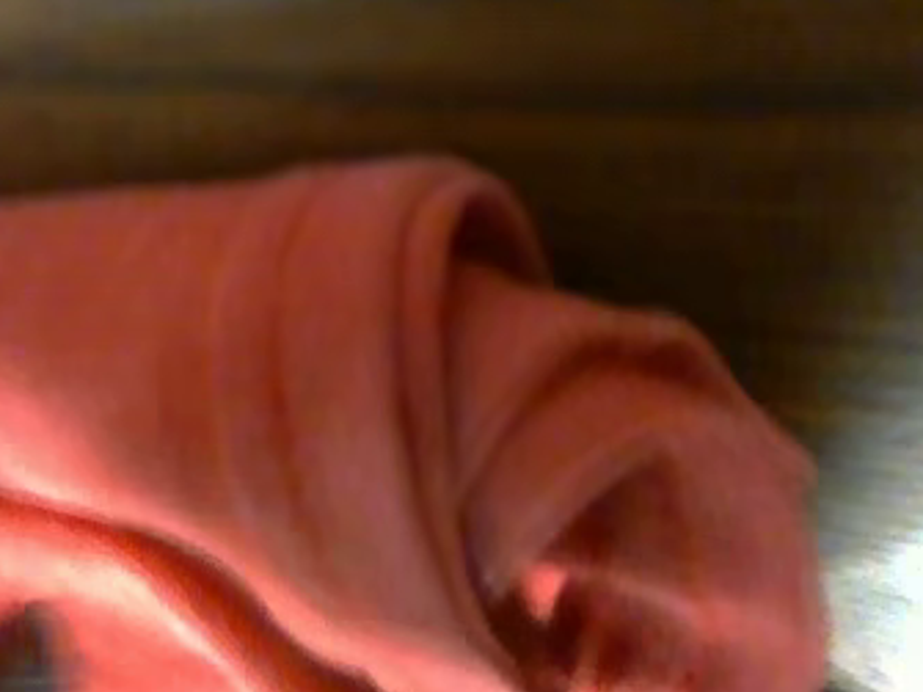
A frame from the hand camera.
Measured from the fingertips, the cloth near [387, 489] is 35 mm away.
